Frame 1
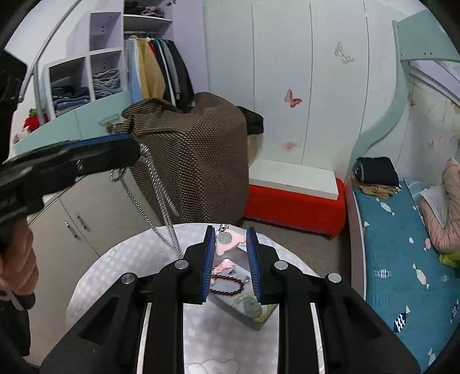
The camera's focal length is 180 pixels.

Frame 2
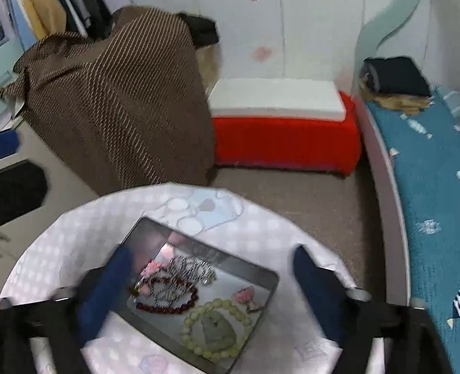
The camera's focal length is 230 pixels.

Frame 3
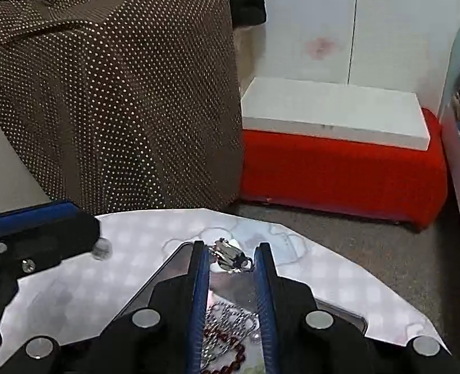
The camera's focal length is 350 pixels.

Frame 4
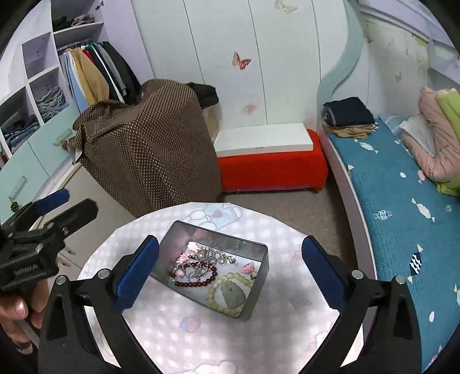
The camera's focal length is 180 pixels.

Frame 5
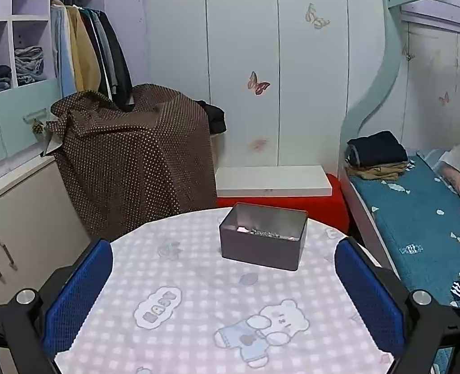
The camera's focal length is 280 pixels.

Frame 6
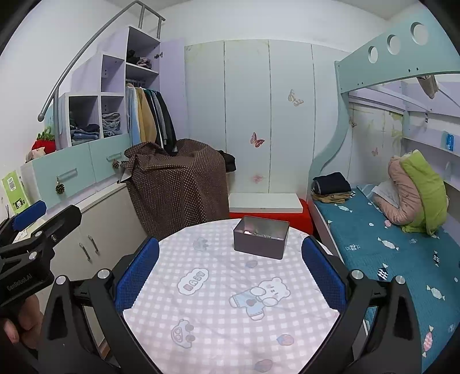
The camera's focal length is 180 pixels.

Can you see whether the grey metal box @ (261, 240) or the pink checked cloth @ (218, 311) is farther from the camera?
The grey metal box.
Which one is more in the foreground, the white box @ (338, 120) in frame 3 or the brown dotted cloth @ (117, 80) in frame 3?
The brown dotted cloth.
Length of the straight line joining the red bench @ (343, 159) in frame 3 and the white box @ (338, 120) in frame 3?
Roughly 0.125 m.
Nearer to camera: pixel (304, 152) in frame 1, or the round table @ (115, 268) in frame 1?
The round table @ (115, 268) in frame 1.
